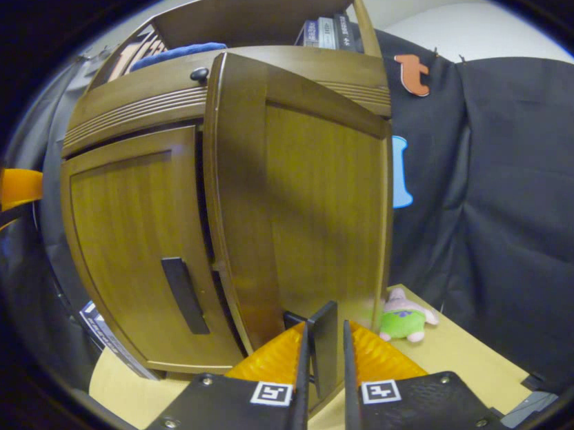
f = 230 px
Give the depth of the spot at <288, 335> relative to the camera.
Somewhere near 0.118 metres.
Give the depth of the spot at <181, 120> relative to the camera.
Somewhere near 0.242 metres.
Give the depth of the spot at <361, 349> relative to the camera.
Somewhere near 0.094 metres.
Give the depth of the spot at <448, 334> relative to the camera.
Somewhere near 0.407 metres.
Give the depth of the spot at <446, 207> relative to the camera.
Somewhere near 0.775 metres.
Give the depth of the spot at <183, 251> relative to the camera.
Somewhere near 0.273 metres.
